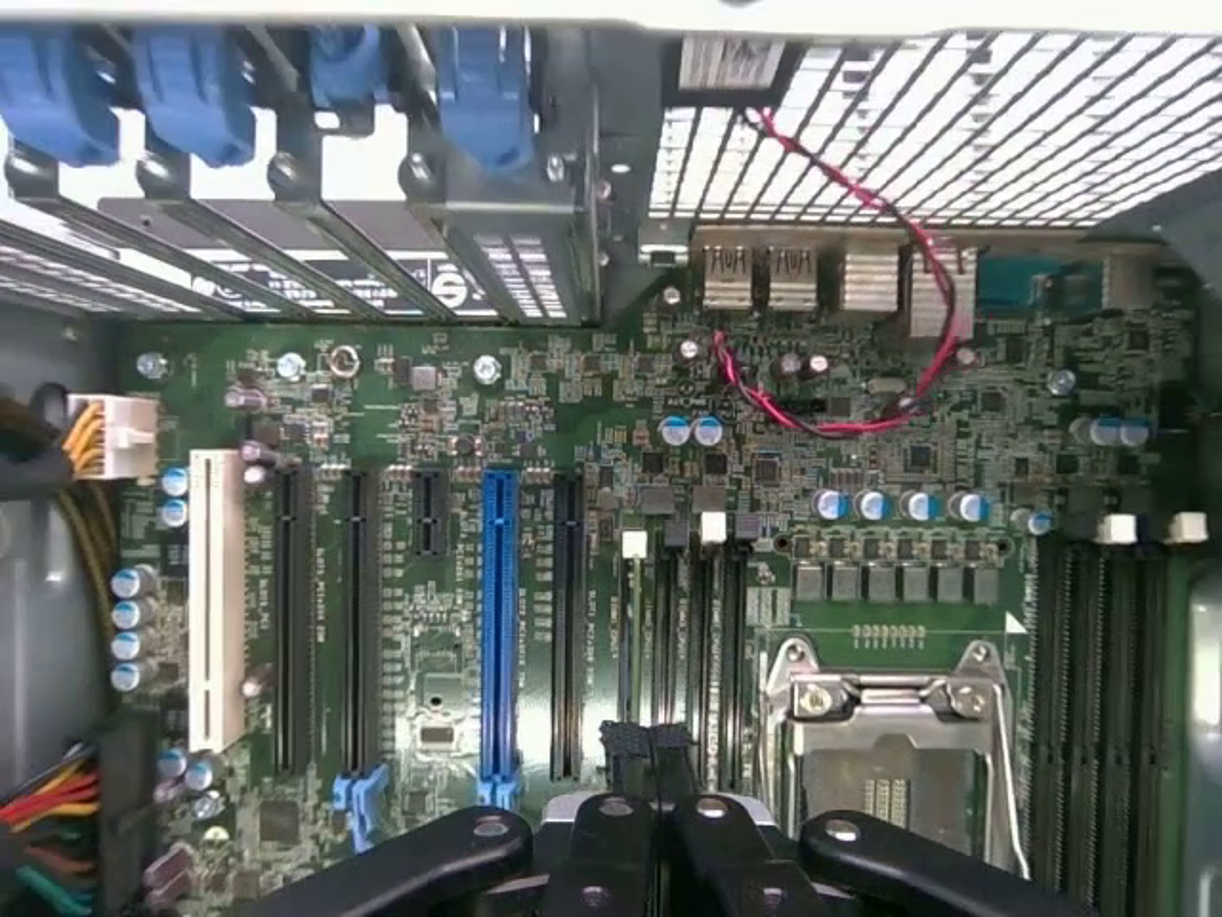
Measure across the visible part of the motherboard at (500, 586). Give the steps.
Physical size ~ 29.9 cm
Endpoints: (126, 599), (1139, 565)
Size in pixels = sqrt((1139 - 126)**2 + (599 - 565)**2) = 1014 px
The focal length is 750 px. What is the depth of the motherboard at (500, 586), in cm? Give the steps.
Depth = focal length * physical size / size in pixels = 750 * 29.9 / 1014 = 22.1 cm
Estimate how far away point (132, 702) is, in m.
0.224
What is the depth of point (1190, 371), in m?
0.224
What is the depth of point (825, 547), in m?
0.224
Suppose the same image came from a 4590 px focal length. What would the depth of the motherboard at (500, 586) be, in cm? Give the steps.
Depth = focal length * physical size / size in pixels = 4590 * 29.9 / 1014 = 135.3 cm
